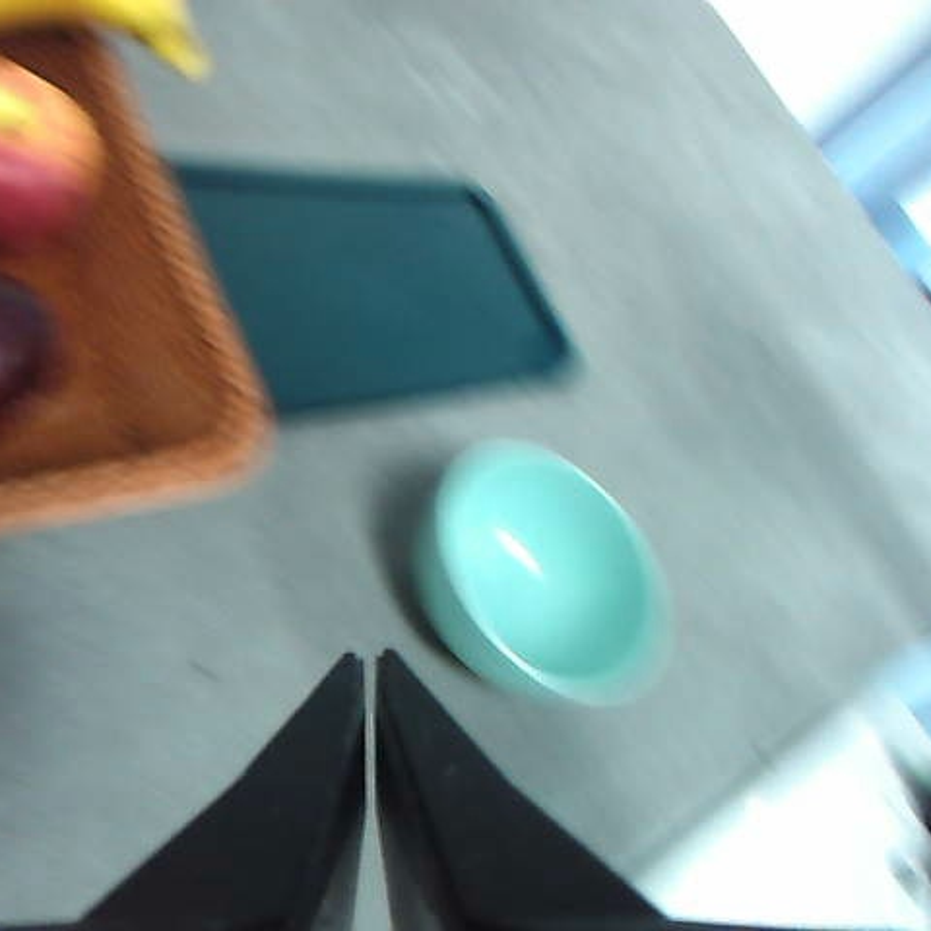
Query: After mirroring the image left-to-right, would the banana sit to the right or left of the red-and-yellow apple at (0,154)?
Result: Left.
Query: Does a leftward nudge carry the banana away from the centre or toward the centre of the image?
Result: Away from the centre.
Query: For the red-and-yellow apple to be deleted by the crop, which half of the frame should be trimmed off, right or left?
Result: Left.
